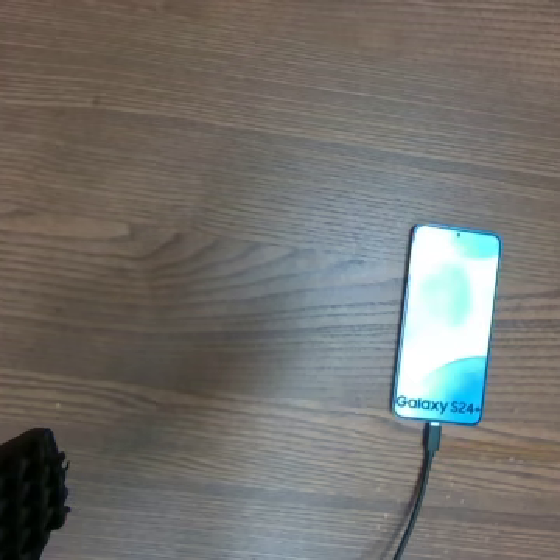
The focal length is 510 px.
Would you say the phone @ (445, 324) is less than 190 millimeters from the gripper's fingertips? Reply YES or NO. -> NO
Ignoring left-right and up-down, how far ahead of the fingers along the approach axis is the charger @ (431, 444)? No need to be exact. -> 24 centimeters
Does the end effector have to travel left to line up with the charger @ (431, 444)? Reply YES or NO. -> NO
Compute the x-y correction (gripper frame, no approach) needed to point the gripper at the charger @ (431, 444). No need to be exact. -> right: 10 centimeters; down: 23 centimeters
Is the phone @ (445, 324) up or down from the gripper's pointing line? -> down
